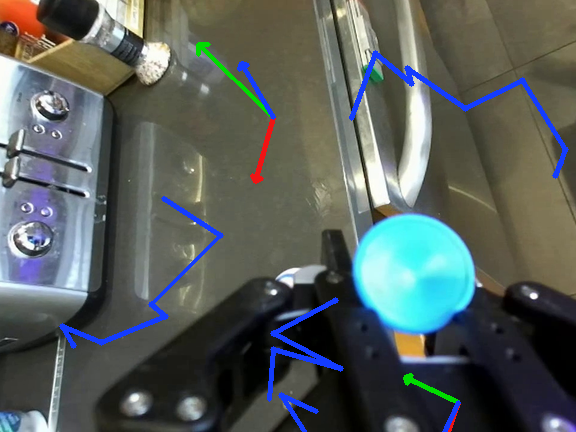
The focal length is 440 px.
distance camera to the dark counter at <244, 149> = 0.439 m
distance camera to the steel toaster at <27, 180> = 0.472 m
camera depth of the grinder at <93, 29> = 0.506 m
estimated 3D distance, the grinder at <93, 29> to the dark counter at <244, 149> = 0.241 m
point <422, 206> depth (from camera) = 0.450 m
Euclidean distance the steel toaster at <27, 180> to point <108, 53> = 0.187 m
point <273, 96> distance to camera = 0.434 m
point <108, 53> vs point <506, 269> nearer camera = point <108, 53>
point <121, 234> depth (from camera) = 0.533 m
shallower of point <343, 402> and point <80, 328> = point <343, 402>
